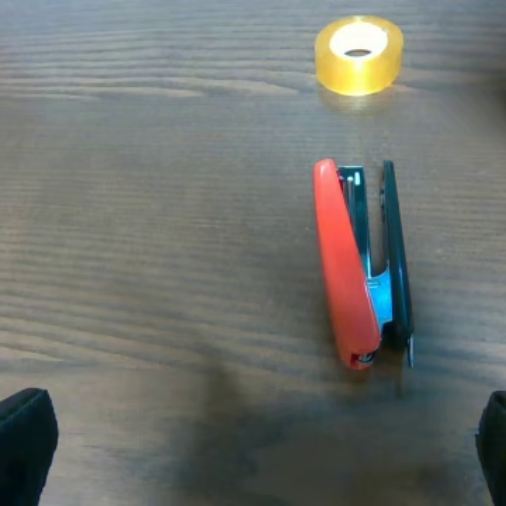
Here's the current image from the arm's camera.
Operator: With y growing downward, would a filter keeping objects whose y is smaller than the y of the tape roll keep the stapler?
Robot: no
Operator: If the tape roll had to be moved to sit on the centre marker, should it go left or right?
Robot: left
Operator: If pixels are streamed from the bottom row upward, does the tape roll arrive before the stapler?
Robot: no
Operator: Of the two sideways gaps around the tape roll, is the gap to the left border the smaller one?
Robot: no
Operator: If you cut the photo in half but wanted to keep the stapler, which half would you throw away, right or left?
Robot: left
Operator: Is a rightward sweep from the image centre the one that risks meeting the stapler?
Robot: yes
